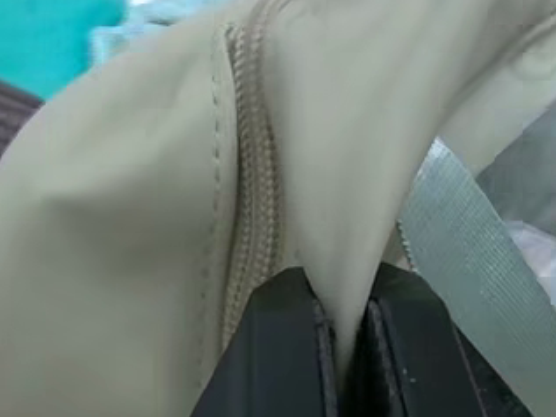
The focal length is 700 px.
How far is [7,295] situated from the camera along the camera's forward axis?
0.339 ft

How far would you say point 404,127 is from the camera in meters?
0.090

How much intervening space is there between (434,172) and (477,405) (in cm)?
4.7

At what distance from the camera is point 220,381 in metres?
0.067

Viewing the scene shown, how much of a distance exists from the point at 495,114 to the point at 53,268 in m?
0.081

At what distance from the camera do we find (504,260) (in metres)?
0.109

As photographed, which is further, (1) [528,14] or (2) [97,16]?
(2) [97,16]

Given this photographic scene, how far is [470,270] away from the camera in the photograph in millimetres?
107

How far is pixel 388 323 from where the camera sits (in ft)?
0.241

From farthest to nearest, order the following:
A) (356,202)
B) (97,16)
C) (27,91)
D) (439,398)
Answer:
(97,16), (27,91), (356,202), (439,398)

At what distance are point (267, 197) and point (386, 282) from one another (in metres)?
0.024

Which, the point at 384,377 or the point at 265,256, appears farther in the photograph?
the point at 265,256

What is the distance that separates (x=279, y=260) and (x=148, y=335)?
0.079ft

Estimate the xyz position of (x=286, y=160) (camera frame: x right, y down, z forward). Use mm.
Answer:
(1, -7, 95)

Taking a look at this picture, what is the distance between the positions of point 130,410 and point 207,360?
0.015 meters

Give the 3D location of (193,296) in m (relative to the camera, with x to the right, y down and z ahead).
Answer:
(-0.012, 0.013, 0.103)

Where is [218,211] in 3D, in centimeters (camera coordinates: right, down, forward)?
(-0.8, 0.0, 9.9)

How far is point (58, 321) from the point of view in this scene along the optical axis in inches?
4.09

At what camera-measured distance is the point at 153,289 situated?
10.3cm

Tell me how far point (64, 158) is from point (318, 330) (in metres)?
0.051

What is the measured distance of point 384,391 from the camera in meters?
0.067

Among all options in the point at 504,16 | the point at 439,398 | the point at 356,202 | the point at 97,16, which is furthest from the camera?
the point at 97,16

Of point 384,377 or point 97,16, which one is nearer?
point 384,377
